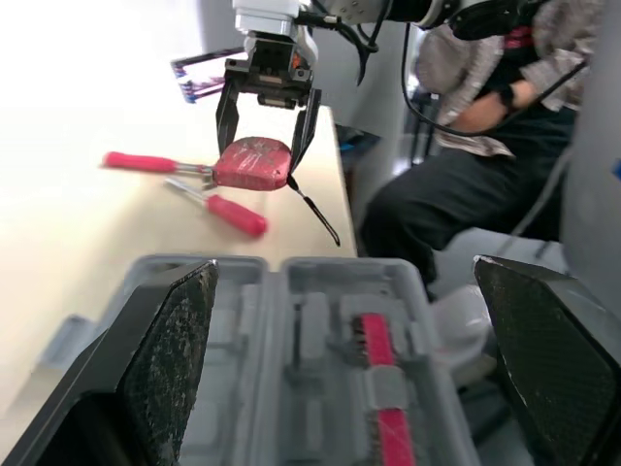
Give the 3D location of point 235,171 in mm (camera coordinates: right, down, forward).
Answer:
(-61, -48, 299)

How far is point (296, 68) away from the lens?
321mm

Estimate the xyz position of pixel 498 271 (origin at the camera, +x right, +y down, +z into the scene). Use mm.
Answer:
(45, 9, 93)

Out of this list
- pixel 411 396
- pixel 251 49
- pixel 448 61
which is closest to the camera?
pixel 411 396

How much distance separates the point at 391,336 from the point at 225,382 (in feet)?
0.38

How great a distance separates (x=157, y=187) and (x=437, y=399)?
1.244 feet

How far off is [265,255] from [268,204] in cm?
9.0

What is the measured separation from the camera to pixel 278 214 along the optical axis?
416mm

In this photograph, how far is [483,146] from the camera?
0.94 m

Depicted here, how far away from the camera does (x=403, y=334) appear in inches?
10.55

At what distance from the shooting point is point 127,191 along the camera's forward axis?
0.45m

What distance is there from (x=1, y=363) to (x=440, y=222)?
0.79 m

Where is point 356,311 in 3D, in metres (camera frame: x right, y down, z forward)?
(0.033, 0.059, 0.291)

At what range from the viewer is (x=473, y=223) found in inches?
35.59

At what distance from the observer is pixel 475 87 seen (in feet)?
3.02

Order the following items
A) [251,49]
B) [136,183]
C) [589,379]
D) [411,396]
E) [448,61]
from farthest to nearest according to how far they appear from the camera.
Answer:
[448,61] → [136,183] → [251,49] → [411,396] → [589,379]

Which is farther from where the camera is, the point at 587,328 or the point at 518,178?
the point at 518,178

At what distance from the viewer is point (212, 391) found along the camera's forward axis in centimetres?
24.0

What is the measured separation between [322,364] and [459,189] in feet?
2.39

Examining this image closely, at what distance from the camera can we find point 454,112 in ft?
3.17

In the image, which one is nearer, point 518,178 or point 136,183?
point 136,183

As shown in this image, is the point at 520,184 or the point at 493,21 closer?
the point at 493,21

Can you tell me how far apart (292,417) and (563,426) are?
0.18m
